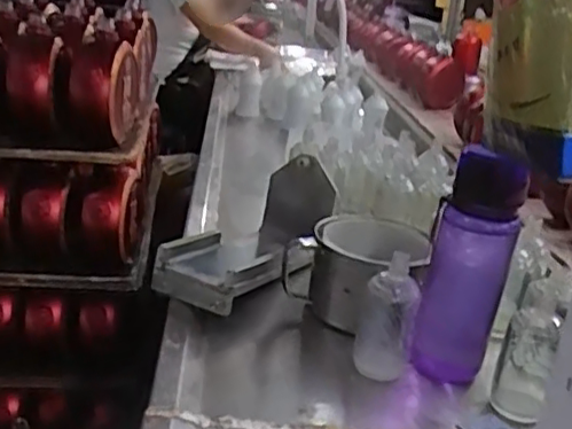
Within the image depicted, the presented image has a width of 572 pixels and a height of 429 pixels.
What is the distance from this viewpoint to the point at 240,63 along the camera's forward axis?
2.410 meters

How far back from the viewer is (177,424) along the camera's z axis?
578 mm

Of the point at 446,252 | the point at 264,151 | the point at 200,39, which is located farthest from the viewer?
the point at 200,39

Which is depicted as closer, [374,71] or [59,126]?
[59,126]

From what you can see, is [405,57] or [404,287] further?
[405,57]

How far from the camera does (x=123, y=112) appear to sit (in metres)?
0.905

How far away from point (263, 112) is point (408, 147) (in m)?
0.678

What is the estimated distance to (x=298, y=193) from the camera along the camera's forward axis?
37.93 inches

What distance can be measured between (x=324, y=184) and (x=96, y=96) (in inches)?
12.49

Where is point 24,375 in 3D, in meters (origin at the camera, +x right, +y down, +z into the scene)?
(-0.385, 0.238, 1.037)

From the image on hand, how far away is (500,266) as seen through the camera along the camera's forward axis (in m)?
0.684

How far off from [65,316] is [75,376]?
92 millimetres

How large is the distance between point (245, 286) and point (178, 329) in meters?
0.086

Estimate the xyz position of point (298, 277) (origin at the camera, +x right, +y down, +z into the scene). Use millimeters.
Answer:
(16, 78, 886)

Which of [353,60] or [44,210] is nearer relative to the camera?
[44,210]

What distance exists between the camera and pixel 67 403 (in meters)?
1.107

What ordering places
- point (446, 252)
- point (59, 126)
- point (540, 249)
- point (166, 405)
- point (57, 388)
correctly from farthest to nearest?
1. point (57, 388)
2. point (59, 126)
3. point (540, 249)
4. point (446, 252)
5. point (166, 405)

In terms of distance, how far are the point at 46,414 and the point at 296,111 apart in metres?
0.854

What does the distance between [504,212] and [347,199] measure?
1.529 ft

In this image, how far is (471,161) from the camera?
0.666 m

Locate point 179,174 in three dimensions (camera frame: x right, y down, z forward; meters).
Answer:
(-0.328, -0.122, 2.180)

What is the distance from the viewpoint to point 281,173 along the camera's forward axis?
0.965 meters

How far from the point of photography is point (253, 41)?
2748 millimetres
